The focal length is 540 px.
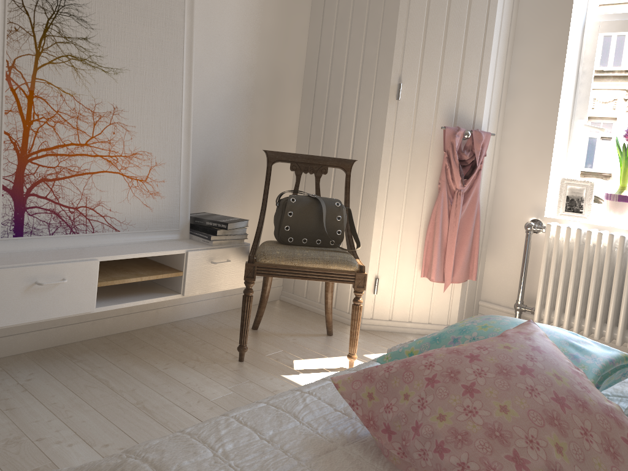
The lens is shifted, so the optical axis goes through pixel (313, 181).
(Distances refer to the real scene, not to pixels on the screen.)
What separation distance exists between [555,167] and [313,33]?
5.09 ft

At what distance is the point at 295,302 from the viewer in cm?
317

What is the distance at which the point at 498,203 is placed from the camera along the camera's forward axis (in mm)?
3084

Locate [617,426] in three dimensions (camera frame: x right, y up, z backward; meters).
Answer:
(0.38, -0.31, -0.68)

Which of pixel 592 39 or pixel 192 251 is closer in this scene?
pixel 192 251

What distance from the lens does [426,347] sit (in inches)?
39.5

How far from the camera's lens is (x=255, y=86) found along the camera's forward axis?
2912mm

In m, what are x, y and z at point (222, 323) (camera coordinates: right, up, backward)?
(-0.46, -0.72, -2.73)

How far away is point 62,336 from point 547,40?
2.79m

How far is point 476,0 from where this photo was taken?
281 centimetres

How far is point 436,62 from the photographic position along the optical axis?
2818 mm

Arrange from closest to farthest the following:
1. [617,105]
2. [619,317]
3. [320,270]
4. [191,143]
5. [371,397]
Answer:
[371,397]
[320,270]
[191,143]
[619,317]
[617,105]

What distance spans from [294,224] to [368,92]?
0.91 meters

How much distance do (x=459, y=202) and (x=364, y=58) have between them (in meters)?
0.91

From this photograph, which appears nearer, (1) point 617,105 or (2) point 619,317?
(2) point 619,317

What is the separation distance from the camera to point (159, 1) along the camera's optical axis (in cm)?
237

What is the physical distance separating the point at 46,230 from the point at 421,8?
204cm

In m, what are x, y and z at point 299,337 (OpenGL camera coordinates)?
(-0.07, -0.77, -2.65)

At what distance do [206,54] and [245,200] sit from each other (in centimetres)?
80

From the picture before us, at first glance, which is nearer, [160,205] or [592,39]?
[160,205]

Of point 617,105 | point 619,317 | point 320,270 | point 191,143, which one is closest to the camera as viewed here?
point 320,270

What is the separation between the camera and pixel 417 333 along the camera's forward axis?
2.89 m

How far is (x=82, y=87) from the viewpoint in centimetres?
211
